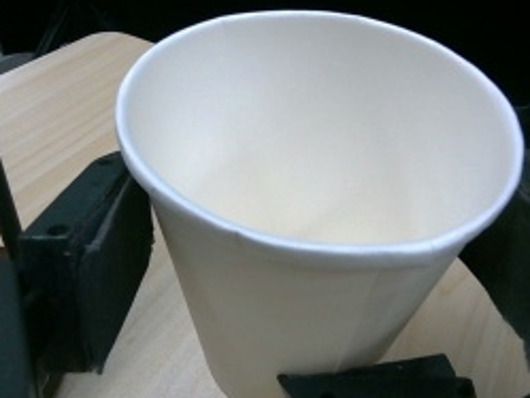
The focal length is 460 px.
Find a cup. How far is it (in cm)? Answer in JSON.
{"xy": [322, 147], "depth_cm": 12.0}
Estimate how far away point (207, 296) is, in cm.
8.7
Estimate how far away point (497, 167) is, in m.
0.076
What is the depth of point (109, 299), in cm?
7.6
